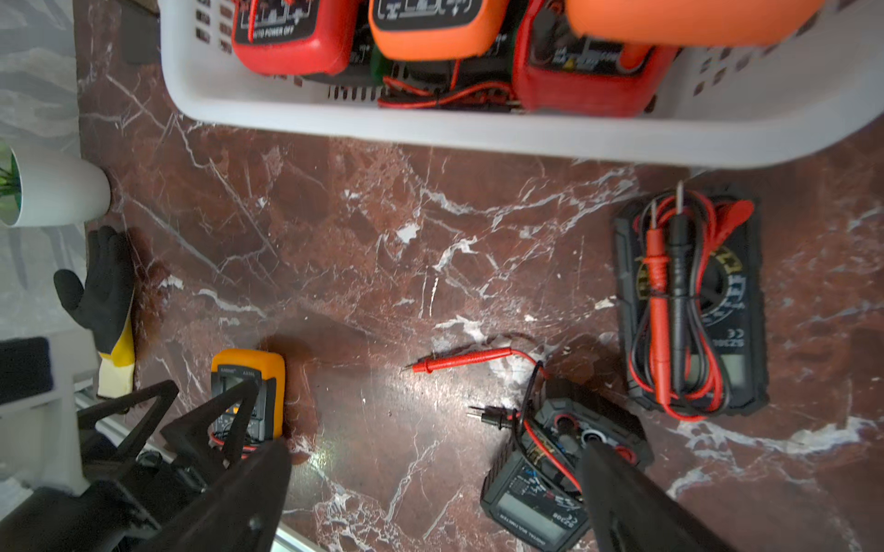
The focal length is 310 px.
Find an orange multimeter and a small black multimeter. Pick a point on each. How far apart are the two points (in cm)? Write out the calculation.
Orange multimeter: pixel (419, 29), depth: about 16.4 cm
Small black multimeter: pixel (544, 516), depth: about 21.1 cm
Gap in the image plane: about 28.6 cm
Depth gap = 21.1 - 16.4 = 4.7 cm
Total distance = sqrt(gap in the image plane^2 + depth gap^2) = sqrt(28.6^2 + 4.7^2) = 29.0 cm
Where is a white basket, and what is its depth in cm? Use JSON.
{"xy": [769, 123], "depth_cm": 9.8}
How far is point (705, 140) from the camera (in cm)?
10.4
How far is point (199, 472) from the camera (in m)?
0.206
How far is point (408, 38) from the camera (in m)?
0.169
